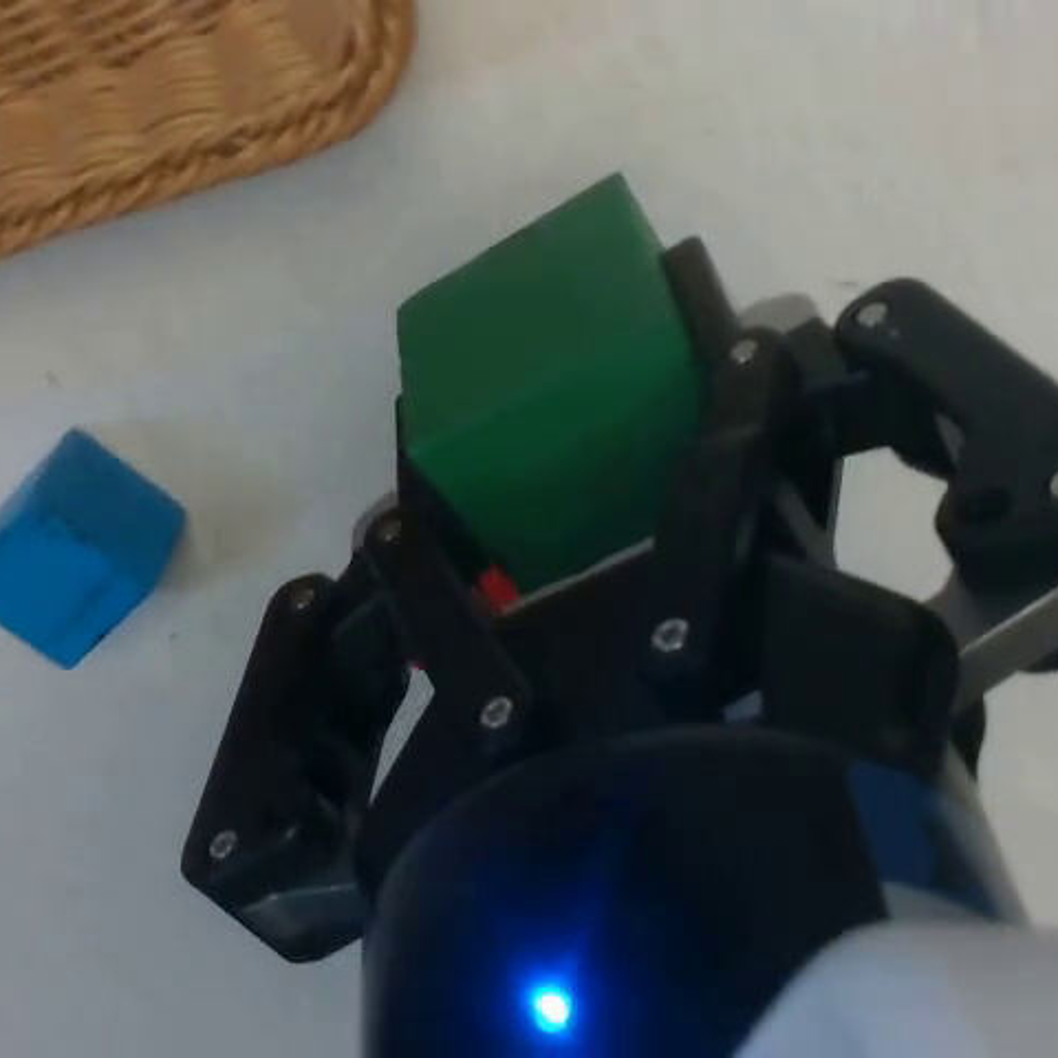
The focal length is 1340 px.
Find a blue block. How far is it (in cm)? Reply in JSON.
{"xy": [71, 552], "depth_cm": 42.4}
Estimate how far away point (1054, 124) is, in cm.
37.3
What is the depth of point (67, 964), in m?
0.616
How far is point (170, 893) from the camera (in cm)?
58.3
